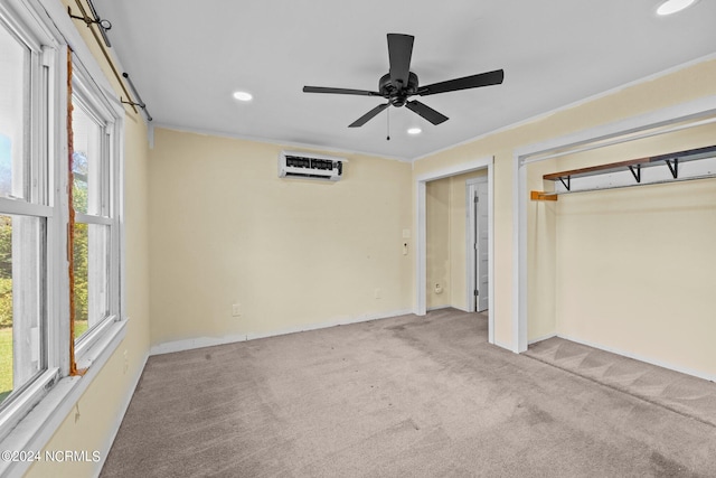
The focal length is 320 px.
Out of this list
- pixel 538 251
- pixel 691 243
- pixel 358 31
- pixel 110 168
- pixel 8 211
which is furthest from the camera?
pixel 538 251

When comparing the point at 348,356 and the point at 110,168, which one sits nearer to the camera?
the point at 110,168

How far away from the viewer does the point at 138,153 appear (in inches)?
109

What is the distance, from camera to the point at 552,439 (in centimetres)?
194

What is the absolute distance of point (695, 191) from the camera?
2.77 m

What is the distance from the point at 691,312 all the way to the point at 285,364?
374 centimetres

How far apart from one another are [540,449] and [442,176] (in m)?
3.22

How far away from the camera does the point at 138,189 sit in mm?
2775

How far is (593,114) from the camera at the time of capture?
8.70 ft

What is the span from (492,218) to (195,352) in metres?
3.58

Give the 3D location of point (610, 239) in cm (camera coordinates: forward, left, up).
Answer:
(336, -268, 0)

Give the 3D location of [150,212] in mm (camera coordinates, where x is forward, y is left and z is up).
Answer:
(3277, 2154, 279)

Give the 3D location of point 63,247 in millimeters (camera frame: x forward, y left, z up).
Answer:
(1329, 1241, -38)

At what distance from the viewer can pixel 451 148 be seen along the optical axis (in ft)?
13.5

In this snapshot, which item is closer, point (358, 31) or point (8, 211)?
point (8, 211)

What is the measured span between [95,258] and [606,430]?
3493mm

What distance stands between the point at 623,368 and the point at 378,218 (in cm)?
313

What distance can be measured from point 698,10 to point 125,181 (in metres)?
3.64

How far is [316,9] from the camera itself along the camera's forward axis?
64.6 inches

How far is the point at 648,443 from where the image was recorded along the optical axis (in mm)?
1896

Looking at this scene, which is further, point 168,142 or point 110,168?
point 168,142

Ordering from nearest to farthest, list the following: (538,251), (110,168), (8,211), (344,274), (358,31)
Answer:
(8,211) < (358,31) < (110,168) < (538,251) < (344,274)

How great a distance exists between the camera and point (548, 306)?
376 centimetres
